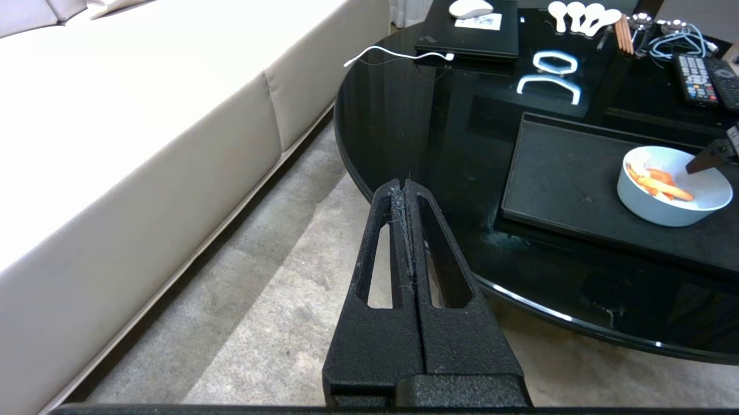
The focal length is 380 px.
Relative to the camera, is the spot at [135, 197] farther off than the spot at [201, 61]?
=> no
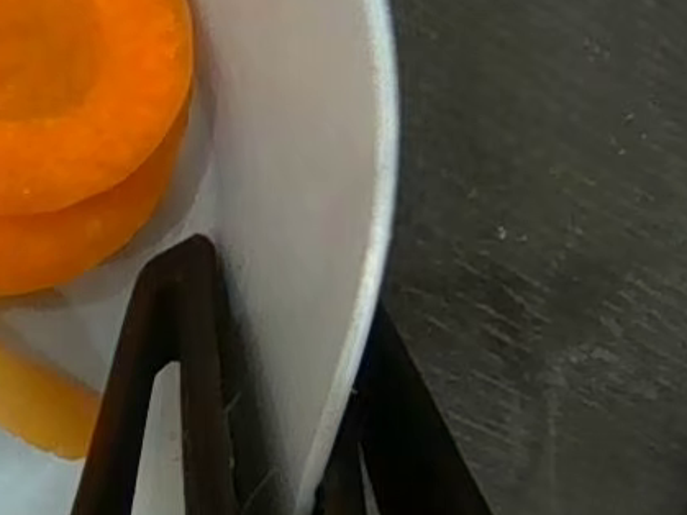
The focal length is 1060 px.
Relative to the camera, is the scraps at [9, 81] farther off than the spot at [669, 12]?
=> no
